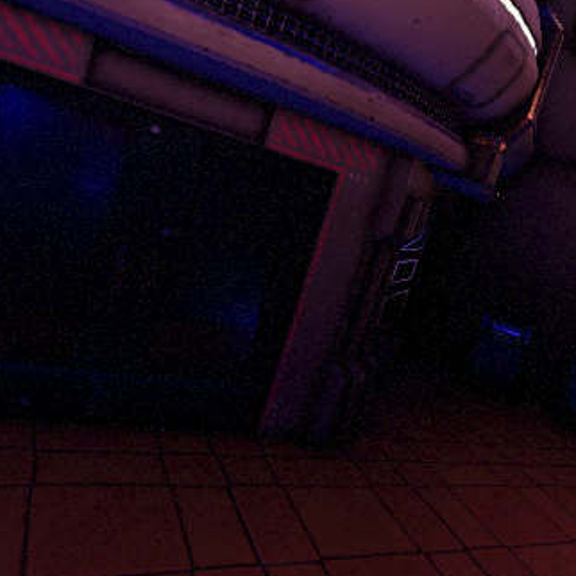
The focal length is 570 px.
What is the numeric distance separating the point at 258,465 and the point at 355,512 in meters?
0.91

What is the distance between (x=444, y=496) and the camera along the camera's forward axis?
17.7ft

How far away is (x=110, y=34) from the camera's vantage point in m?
3.89

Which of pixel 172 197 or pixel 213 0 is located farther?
pixel 172 197

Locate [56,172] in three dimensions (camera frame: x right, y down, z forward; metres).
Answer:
(-1.65, -0.87, 4.55)

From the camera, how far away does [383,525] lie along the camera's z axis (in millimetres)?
4700

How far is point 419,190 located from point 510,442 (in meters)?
3.67

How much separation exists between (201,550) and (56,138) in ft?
9.95

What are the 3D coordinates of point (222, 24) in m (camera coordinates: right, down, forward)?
(-0.35, -1.53, 3.33)

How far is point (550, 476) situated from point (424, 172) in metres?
3.87

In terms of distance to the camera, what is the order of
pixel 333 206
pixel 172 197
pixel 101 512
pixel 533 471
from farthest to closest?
1. pixel 533 471
2. pixel 333 206
3. pixel 172 197
4. pixel 101 512

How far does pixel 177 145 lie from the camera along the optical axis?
185 inches

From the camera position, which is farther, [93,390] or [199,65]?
[93,390]

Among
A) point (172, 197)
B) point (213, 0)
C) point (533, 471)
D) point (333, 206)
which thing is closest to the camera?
point (213, 0)

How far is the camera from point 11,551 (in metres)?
3.64

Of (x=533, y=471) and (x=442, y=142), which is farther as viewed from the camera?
(x=533, y=471)

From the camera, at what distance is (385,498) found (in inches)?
201

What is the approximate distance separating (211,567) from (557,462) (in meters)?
4.94

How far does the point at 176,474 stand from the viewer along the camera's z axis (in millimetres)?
4727

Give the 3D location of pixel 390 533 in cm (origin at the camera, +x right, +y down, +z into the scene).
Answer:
(85, 193, 460)

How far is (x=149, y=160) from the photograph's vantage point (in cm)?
468

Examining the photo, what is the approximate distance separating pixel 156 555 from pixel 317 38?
11.1 ft

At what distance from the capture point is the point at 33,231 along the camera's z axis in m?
4.64
